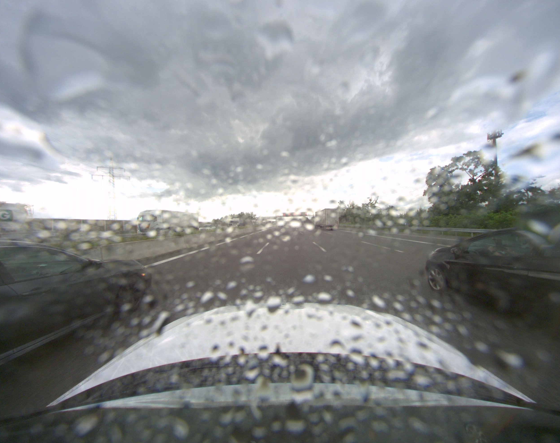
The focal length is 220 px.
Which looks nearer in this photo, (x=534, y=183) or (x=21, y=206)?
(x=21, y=206)

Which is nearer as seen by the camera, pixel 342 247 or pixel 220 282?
pixel 220 282

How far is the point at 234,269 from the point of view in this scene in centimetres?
735

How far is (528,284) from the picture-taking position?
2746 mm

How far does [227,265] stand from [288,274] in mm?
2858

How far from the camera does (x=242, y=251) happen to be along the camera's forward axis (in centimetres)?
1172

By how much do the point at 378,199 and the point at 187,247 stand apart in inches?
2498

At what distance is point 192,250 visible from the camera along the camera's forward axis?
1271 centimetres

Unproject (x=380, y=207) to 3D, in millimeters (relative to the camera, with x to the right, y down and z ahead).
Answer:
(29121, -4036, 62340)

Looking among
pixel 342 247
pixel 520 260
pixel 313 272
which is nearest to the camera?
pixel 520 260

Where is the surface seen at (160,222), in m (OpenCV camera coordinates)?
(-18.86, 0.14, 34.40)

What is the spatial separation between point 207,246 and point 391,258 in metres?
11.4

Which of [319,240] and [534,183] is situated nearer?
[319,240]

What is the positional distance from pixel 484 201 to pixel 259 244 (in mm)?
35978

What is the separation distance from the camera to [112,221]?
153ft

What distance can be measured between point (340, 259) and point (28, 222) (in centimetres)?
2893

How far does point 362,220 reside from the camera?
7926cm

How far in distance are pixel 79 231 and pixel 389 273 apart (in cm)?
5111

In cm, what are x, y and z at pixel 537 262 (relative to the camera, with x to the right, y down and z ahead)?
(332, 52, 274)

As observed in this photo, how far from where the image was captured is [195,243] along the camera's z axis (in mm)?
14965

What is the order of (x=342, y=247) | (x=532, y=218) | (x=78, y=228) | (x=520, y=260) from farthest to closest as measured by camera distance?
(x=78, y=228)
(x=532, y=218)
(x=342, y=247)
(x=520, y=260)

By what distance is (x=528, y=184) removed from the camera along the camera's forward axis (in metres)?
24.5

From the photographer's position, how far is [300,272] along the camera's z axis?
6.59 metres
